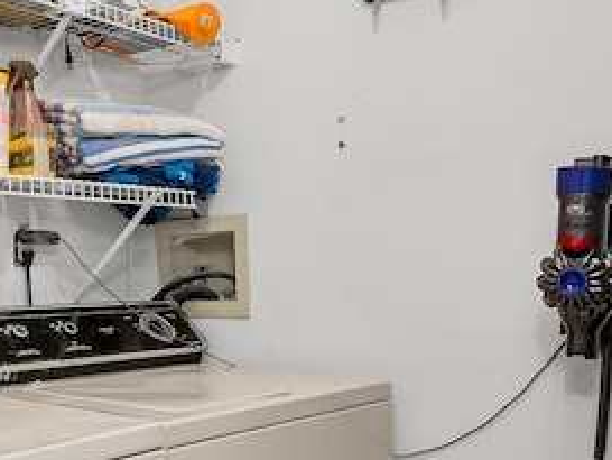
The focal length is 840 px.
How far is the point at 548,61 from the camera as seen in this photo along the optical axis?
1.79m

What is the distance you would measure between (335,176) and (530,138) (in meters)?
0.45

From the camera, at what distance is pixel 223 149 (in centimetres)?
219

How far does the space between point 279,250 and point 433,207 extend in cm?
41

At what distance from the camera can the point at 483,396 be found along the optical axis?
181 centimetres

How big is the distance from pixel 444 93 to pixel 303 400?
76 centimetres

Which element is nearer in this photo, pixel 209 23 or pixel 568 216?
pixel 568 216

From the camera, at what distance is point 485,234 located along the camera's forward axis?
183cm

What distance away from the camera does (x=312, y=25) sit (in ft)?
6.82

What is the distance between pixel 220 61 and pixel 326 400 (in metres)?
0.97

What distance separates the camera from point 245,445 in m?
1.40

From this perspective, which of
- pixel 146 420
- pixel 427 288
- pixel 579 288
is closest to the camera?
pixel 146 420

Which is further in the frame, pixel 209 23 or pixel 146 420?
pixel 209 23

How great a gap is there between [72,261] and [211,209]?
0.39 meters

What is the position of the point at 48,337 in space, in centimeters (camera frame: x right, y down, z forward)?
(-55, 23, 174)

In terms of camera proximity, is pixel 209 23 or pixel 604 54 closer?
pixel 604 54

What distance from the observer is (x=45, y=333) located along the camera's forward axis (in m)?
1.74

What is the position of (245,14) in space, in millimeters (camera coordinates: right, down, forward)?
(-161, -549, 2182)

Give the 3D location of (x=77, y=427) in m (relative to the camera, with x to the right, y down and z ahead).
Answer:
(-0.33, 0.29, 1.18)

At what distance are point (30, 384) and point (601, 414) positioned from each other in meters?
1.11

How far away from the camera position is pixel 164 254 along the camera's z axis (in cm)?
229

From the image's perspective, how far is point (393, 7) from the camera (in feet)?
6.45

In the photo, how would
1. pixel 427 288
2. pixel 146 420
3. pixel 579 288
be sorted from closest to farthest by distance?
pixel 146 420 < pixel 579 288 < pixel 427 288
